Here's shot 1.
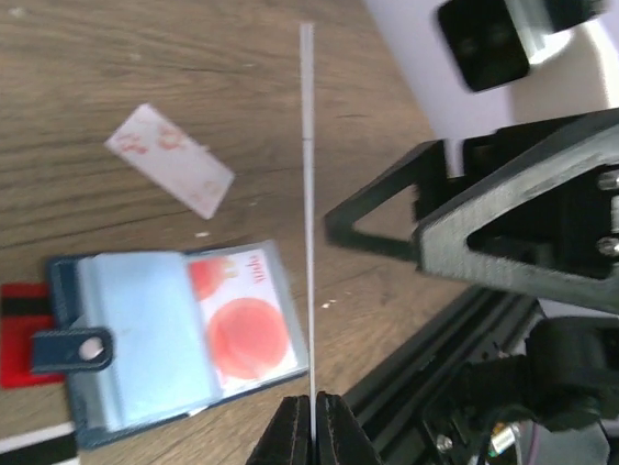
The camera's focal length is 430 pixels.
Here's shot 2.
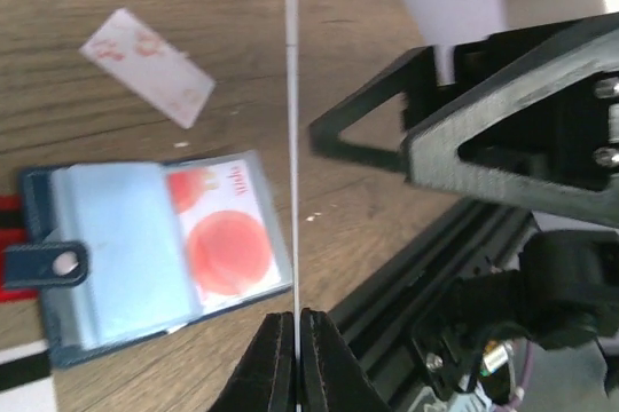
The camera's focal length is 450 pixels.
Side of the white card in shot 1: left.
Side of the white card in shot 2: left.
